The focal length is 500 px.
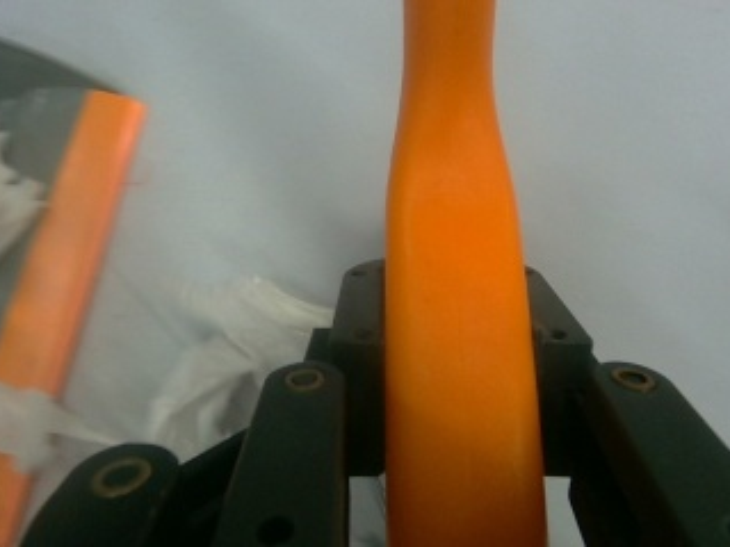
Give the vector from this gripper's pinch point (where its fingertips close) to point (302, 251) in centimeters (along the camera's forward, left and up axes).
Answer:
(4.1, 3.4, 1.3)

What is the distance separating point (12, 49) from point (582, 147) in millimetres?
199

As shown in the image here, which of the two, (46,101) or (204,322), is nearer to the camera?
(204,322)

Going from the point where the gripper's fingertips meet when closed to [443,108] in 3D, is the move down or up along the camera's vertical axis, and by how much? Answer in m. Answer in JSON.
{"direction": "up", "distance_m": 0.036}

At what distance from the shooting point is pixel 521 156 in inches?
6.14

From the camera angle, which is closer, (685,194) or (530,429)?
(530,429)

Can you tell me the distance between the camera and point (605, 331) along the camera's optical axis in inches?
5.48

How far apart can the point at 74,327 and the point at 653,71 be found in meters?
0.20

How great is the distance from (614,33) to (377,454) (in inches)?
6.61

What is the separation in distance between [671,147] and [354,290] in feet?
0.41

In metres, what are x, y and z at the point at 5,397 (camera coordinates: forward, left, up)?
(0.142, 0.099, -0.034)

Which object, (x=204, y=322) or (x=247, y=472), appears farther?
(x=204, y=322)

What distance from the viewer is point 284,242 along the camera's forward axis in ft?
0.51

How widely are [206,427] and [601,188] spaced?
0.438ft

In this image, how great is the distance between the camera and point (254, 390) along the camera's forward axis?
0.423 ft

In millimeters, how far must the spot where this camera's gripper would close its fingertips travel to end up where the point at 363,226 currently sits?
50

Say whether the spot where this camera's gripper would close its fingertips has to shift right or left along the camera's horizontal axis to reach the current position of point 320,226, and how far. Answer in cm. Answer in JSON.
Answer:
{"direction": "left", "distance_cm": 2.9}

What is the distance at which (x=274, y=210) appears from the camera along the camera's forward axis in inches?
6.18

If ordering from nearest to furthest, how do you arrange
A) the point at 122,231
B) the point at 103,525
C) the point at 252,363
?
the point at 103,525 → the point at 252,363 → the point at 122,231

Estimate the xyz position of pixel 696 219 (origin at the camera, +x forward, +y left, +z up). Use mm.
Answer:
(147, -103, 17)

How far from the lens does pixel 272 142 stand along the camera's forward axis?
0.537ft

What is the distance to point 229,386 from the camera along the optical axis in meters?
0.13

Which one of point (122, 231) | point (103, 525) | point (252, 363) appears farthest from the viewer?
point (122, 231)

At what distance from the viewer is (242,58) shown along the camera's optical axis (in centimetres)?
17.4

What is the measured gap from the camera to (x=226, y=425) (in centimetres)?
12.6

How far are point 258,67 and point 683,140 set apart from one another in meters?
0.14

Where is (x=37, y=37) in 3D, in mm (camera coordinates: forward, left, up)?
(181, 115, 83)
